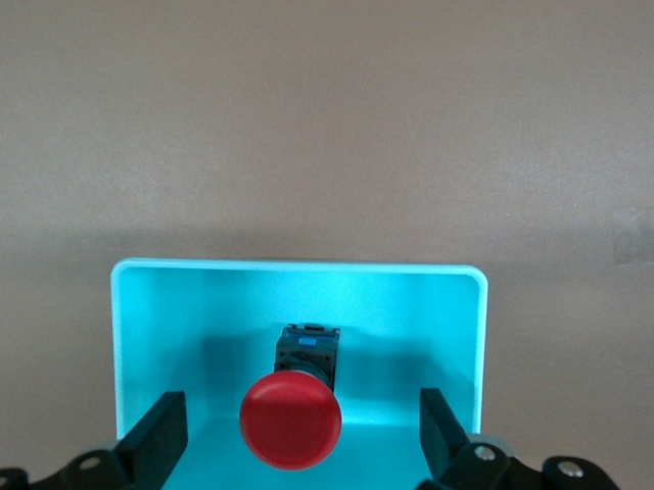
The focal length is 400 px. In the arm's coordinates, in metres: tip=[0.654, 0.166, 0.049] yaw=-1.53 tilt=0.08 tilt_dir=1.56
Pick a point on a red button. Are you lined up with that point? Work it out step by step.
Red button: at (291, 420)
Spot straight below the gripper: (305, 399)
Error right in the picture ~ -0.002 m
Error up in the picture ~ 0.000 m
Picture right, in the arm's axes = (cos(yaw), sin(yaw)) = (cos(-1.53), sin(-1.53)) = (0.041, -0.999)
Picture up, in the arm's axes = (-sin(yaw), cos(yaw)) = (0.999, 0.041)
Move = error right * picture right + error up * picture up = -0.002 * (0.041, -0.999) + 0.000 * (0.999, 0.041) = (0.000, 0.002) m
New position = tip + move = (0.654, 0.166) + (0.000, 0.002) = (0.654, 0.168) m
Length of the move = sqrt(0.000**2 + 0.002**2) = 0.002 m
Lined up (within 0.02 m)? 0.002 < 0.02, so yes
